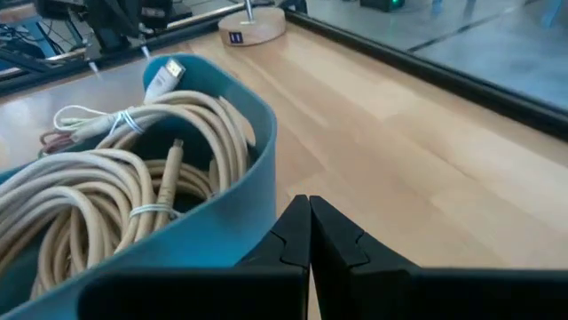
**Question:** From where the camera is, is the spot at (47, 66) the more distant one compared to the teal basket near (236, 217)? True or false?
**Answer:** True.

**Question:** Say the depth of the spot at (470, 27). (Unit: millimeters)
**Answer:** Somewhere near 2484 millimeters.

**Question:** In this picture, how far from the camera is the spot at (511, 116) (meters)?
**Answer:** 0.294 meters from the camera.

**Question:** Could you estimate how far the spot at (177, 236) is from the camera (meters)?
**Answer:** I'd say 0.129 meters.

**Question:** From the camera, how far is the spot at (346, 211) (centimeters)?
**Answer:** 24.5 centimeters from the camera.

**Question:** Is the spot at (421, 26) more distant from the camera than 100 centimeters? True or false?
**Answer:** True.

